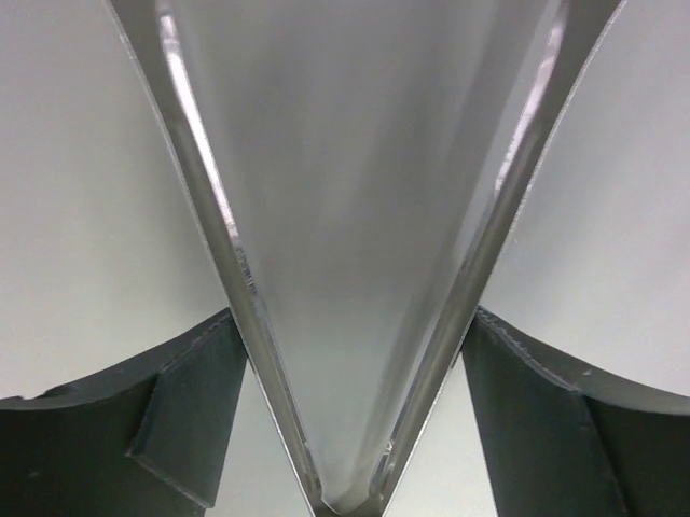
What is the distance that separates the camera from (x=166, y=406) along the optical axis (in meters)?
0.084

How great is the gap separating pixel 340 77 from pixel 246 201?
0.153 feet

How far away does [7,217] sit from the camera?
0.139 meters

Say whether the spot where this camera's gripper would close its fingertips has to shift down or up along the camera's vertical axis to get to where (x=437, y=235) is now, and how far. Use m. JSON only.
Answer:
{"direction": "up", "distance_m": 0.027}

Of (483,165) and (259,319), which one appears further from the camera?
(259,319)

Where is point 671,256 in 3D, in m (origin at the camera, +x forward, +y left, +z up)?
(0.142, -0.109, 0.001)

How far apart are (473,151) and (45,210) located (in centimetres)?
13.9

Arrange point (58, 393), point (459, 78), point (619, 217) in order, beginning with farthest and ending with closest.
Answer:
point (619, 217) > point (459, 78) > point (58, 393)

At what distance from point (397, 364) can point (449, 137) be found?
0.277ft

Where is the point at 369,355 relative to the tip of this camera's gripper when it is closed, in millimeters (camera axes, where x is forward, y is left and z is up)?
(8, -6, -17)

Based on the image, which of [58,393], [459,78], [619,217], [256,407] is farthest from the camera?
[256,407]

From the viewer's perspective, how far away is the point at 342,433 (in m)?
0.175

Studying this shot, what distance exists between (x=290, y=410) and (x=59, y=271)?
9.9cm

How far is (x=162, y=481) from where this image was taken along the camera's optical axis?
0.272 ft

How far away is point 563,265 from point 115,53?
0.500 ft

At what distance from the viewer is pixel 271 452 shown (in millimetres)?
184

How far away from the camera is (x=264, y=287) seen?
0.145m

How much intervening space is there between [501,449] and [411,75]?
10.2cm

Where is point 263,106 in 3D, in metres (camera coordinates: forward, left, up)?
(0.120, 0.025, 0.044)

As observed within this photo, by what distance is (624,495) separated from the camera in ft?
0.204

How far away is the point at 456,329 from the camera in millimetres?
150

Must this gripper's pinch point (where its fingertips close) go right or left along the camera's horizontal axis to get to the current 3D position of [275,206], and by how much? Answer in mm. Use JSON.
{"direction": "left", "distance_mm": 24}

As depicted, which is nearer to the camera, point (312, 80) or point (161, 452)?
point (161, 452)

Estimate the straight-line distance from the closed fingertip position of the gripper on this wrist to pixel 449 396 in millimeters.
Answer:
56

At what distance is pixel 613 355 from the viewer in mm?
159

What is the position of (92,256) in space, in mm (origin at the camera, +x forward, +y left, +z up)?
(145, 90, 1)

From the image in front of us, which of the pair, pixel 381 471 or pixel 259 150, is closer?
pixel 259 150
